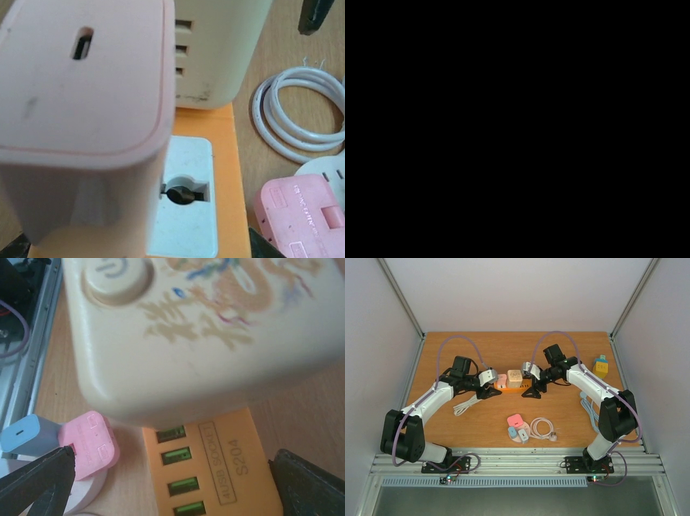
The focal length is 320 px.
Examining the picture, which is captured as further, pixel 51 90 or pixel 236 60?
pixel 236 60

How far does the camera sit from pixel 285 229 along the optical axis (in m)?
0.219

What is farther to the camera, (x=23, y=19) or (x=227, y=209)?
(x=227, y=209)

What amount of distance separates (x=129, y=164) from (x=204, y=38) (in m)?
0.043

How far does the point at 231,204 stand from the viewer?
7.9cm

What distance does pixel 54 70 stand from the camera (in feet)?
0.150

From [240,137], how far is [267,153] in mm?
27

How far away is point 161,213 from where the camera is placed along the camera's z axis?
0.075 metres

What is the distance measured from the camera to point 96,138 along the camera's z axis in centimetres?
4.0

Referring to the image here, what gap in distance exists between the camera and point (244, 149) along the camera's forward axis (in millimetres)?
300

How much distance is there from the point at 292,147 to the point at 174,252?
0.858ft

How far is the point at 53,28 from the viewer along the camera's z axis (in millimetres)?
51

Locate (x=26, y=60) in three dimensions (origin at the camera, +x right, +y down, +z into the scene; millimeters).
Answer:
(-22, -10, 47)

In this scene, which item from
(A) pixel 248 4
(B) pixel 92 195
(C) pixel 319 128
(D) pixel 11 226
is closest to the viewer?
(B) pixel 92 195

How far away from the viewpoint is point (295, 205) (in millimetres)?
228

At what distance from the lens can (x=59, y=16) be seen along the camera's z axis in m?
0.053

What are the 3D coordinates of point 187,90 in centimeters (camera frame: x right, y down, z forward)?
(0.4, -1.0, 8.4)

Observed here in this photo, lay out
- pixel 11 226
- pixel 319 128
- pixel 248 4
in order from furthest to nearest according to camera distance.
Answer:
1. pixel 319 128
2. pixel 11 226
3. pixel 248 4

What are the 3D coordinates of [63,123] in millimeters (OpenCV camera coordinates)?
(-14, -1, 41)

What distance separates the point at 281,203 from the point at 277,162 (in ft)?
0.246

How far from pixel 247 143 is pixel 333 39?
19.4 centimetres

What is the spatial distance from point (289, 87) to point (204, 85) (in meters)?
0.288

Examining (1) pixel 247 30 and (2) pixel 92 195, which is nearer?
(2) pixel 92 195
